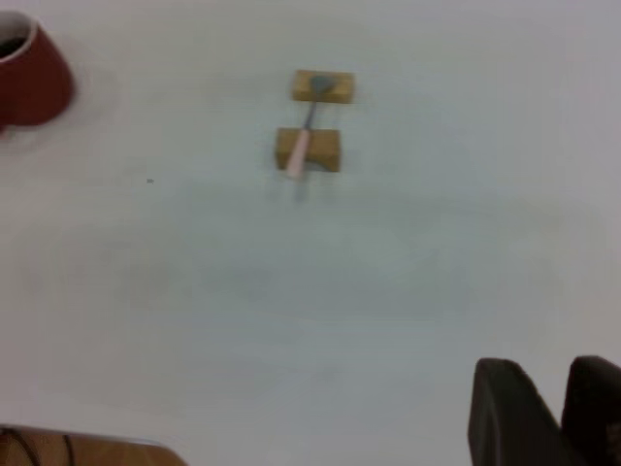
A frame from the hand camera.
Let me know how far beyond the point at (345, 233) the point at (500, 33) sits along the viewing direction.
around 10.5 centimetres
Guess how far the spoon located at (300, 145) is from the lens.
around 53.4 centimetres
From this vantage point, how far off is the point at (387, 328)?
around 47.7 centimetres
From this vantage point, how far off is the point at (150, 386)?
around 46.7 centimetres
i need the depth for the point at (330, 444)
around 43.6 centimetres
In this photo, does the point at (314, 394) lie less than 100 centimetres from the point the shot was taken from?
yes
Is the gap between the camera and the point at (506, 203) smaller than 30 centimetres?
no
